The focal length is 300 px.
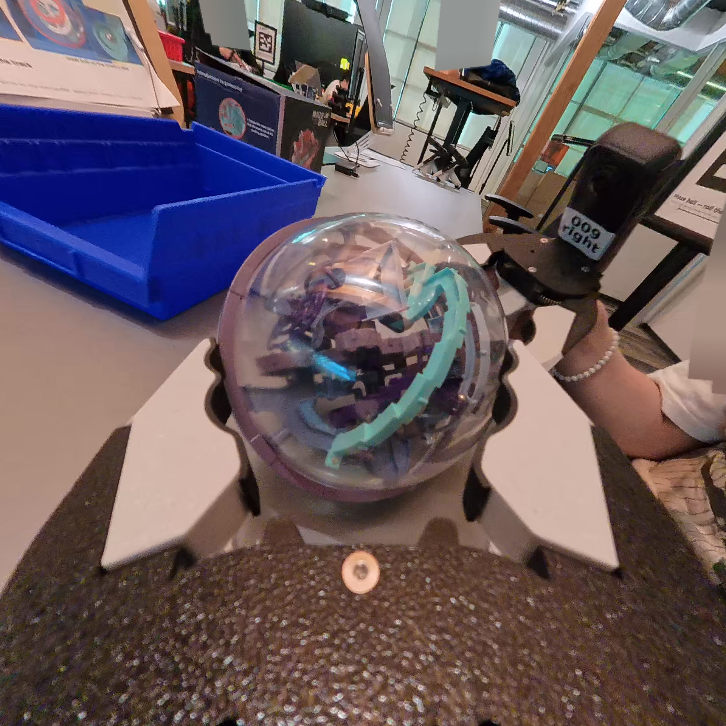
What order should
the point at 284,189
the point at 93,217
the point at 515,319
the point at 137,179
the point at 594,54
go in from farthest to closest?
the point at 594,54 → the point at 137,179 → the point at 93,217 → the point at 284,189 → the point at 515,319

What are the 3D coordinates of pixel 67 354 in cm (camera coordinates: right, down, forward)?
(-21.2, -0.6, 21.9)

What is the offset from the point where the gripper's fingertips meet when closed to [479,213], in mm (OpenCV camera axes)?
(477, -598, 1098)

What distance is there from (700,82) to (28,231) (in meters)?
5.672

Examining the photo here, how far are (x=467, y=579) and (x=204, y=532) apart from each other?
50 millimetres

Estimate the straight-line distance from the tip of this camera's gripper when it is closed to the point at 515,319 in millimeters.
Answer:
159

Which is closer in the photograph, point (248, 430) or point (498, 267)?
point (248, 430)

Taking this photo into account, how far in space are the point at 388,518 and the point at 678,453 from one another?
1.246ft

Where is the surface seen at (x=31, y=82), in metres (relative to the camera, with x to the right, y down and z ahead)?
(-0.306, -0.259, 0.282)

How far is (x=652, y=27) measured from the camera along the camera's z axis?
132.96 inches

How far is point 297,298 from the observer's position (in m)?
0.130

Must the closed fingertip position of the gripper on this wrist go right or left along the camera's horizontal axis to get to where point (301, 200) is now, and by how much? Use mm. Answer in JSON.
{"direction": "left", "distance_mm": 77}

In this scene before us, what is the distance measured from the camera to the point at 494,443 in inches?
3.09

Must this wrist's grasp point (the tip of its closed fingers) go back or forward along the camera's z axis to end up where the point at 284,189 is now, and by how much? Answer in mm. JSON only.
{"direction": "forward", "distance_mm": 176}

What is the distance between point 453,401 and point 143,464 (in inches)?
4.28

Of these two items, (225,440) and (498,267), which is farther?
(498,267)

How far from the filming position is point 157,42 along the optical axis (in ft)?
1.310

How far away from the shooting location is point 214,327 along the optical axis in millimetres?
285

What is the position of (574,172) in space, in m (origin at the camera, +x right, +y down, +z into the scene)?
(1.033, -0.926, 1.485)

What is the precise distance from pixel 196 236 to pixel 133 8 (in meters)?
0.381

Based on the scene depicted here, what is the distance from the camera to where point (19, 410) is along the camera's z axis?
182mm

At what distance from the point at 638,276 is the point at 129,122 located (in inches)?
181.09

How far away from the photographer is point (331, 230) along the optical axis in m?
0.141

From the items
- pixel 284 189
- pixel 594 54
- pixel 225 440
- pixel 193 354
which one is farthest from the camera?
pixel 594 54

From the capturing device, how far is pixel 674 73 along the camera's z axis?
419.0 cm

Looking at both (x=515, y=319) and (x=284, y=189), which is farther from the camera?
(x=284, y=189)

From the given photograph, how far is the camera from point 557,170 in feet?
15.841
